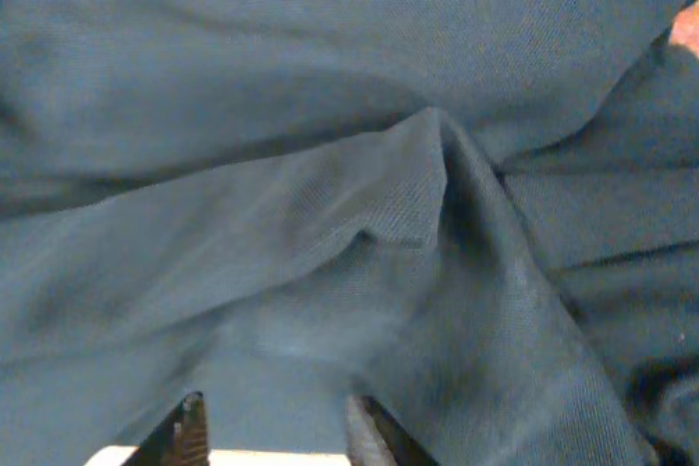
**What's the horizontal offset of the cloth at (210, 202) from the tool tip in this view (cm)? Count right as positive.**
-2.6

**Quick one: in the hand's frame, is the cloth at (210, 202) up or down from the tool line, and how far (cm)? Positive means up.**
2.4

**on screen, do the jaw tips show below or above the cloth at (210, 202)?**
below

